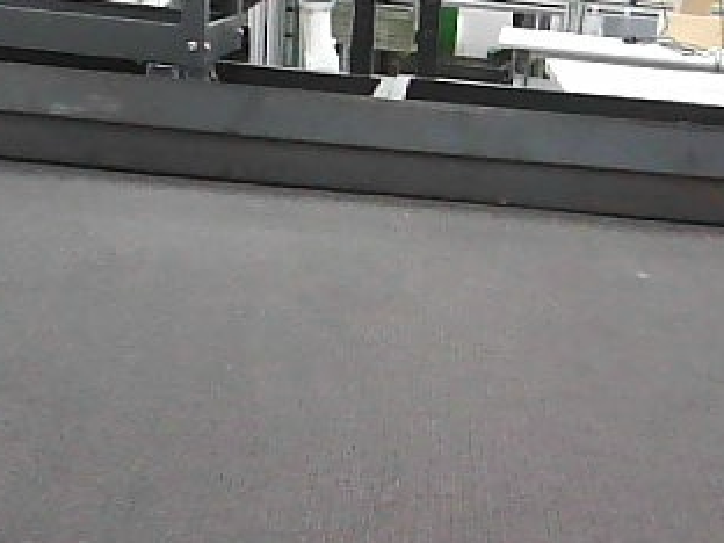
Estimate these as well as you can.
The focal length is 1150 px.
- Need depth of the spot at pixel 500,249 from the camera. In centimetres, please. Format: JSON
- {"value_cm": 84.5}
- Which is farther away in this picture, the spot at pixel 384,428 or the spot at pixel 472,235? Format: JSON
- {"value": "spot at pixel 472,235"}
- Checking: how far is the spot at pixel 1,411 from my camera right now? In centimetres, please. Format: JSON
- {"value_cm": 52.2}
- Is the spot at pixel 61,191 more in the foreground than the spot at pixel 370,402? Format: JSON
- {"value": false}
- How much distance lies between the spot at pixel 370,402 and the spot at pixel 1,411, point to point? In centimetres, please. Format: JSON
- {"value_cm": 17.1}
- please estimate depth for the spot at pixel 179,479
In centimetres, please. Format: JSON
- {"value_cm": 47.1}
